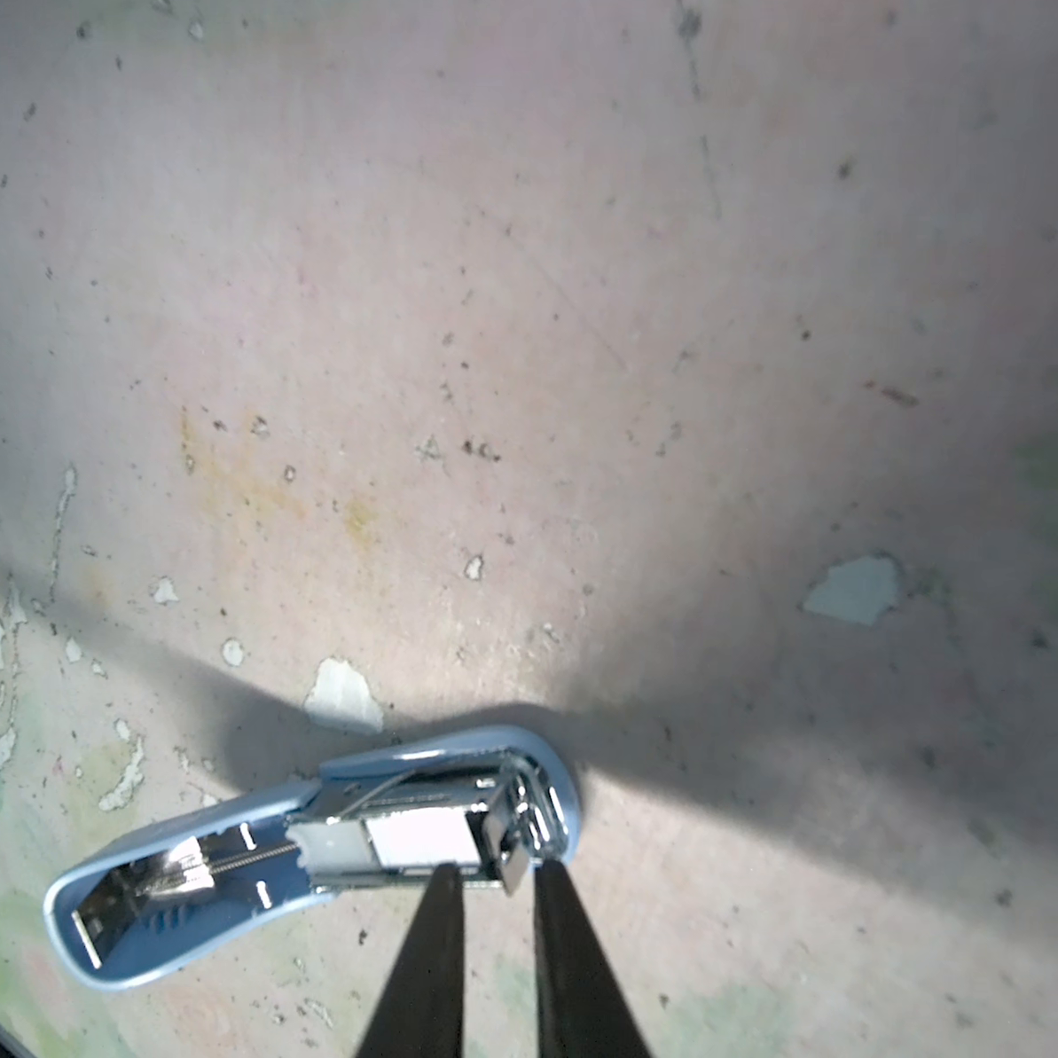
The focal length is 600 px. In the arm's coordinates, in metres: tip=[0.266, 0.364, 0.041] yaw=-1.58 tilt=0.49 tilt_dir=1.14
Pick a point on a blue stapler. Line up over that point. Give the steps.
Blue stapler: pixel (467, 797)
Going straight down, the gripper lands at: (510, 848)
Offset right in the picture ≈ -0.008 m
Offset up in the picture ≈ 0.008 m
Picture right, in the arm's axes = (cos(yaw), sin(yaw)) = (cos(-1.58), sin(-1.58)) = (-0.009, -1.000)
Picture up, in the arm's axes = (-sin(yaw), cos(yaw)) = (1.000, -0.009)
Move = offset right × picture right + offset up × picture up = -0.008 × (-0.009, -1.000) + 0.008 × (1.000, -0.009) = (0.008, 0.008) m
Goal = tip + move = (0.266, 0.364) + (0.008, 0.008) = (0.274, 0.372) m
Length of the move = √(0.008² + 0.008²) = 0.011 m
Lined up before the move (within 0.02 m)? 0.011 < 0.02, so yes
